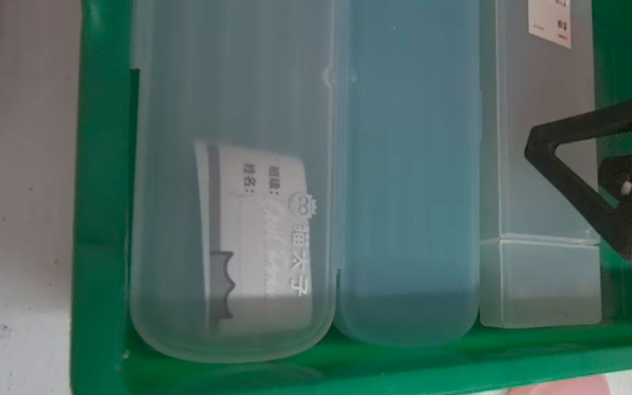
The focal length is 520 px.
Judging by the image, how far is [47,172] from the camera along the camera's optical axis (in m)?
0.210

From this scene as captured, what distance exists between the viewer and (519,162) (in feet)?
0.841

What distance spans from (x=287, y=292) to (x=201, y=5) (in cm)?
10.6

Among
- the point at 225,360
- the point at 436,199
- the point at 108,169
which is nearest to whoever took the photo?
the point at 108,169

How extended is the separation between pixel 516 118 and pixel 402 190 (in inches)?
2.90

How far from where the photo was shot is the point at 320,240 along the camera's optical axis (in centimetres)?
21.7

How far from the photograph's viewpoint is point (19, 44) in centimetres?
21.5

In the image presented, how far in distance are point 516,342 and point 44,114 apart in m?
0.207

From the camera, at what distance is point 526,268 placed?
0.250 m

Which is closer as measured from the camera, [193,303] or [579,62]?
[193,303]

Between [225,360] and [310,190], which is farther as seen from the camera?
[310,190]

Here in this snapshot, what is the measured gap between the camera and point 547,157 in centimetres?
24.2

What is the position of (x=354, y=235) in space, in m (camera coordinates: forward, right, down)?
(0.229, 0.018, 0.016)

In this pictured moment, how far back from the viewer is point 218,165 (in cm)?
21.2

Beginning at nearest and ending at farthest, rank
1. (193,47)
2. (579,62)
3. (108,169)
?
1. (108,169)
2. (193,47)
3. (579,62)

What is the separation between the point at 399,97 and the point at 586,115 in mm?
87

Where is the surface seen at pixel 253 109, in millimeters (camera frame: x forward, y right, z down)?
(221, -21, -31)

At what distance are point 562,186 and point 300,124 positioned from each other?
0.124 meters

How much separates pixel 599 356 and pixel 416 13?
0.575 ft

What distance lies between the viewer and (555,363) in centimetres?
20.4

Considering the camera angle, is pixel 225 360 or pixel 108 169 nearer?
pixel 108 169

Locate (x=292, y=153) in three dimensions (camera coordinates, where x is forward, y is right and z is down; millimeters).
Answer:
(222, -7, -16)

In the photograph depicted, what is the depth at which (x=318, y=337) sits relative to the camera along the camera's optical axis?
0.213 metres
